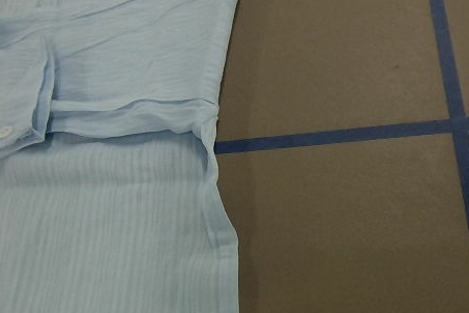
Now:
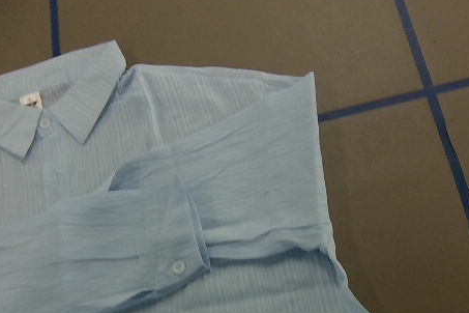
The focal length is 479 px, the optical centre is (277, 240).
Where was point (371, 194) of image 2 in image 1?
[331, 272]
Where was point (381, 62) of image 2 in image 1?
[389, 69]
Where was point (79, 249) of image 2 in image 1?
out of view
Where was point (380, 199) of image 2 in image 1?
[344, 283]
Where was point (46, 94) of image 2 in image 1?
out of view
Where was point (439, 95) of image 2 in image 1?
out of view
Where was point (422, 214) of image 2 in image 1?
out of view
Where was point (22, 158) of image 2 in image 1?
out of view
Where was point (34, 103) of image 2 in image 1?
out of view
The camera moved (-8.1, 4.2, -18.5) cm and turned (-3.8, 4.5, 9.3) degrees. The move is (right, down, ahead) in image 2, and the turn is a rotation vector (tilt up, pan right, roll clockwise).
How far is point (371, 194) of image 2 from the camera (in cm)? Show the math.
Same point in image 1: (331, 272)
Lens distortion: small
With the camera's turn undone = (331, 272) rotated by (3.8, -4.5, -9.3) degrees = (295, 234)
Disparity in x = 295 - 371 = -76 px
Pixels from centre = 295 - 277 = 18 px
Depth = (focal length · move right - pixels from centre · move ahead) / disparity = (479 · (-8.1) - 18 · (-18.5)) / (-76) = (-3879.9 - (-333)) / (-76) = -3546.9 / (-76) = 46.7 cm
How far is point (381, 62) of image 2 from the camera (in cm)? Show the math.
Same point in image 1: (389, 69)
Lens distortion: small
With the camera's turn undone = (389, 69) rotated by (3.8, -4.5, -9.3) degrees = (321, 22)
Disparity in x = 321 - 381 = -60 px
Pixels from centre = 321 - 277 = 44 px
Depth = (focal length · move right - pixels from centre · move ahead) / disparity = (479 · (-8.1) - 44 · (-18.5)) / (-60) = (-3879.9 - (-814)) / (-60) = -3065.9 / (-60) = 51.1 cm
